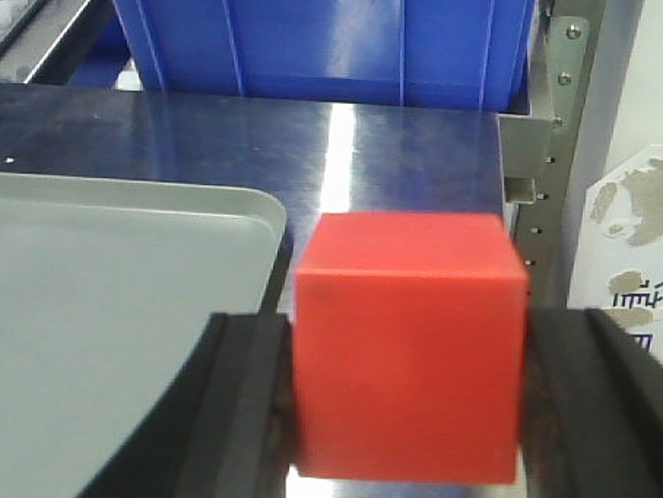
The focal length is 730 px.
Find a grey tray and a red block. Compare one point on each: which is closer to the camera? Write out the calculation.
Grey tray: pixel (81, 286), depth ≈ 39.8 cm
Red block: pixel (409, 298), depth ≈ 10.2 cm
Comparison: 10.2 < 39.8
Answer: red block
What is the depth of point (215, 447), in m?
0.083
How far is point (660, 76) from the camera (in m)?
0.782
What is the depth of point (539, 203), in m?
0.773
